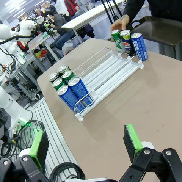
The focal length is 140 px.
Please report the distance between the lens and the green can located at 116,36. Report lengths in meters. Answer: 0.68
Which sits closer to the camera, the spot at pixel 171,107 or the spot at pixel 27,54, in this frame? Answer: spot at pixel 171,107
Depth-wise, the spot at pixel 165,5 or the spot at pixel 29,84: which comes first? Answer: spot at pixel 165,5
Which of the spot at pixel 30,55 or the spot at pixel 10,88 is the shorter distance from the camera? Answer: spot at pixel 30,55
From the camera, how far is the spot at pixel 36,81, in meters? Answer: 2.74
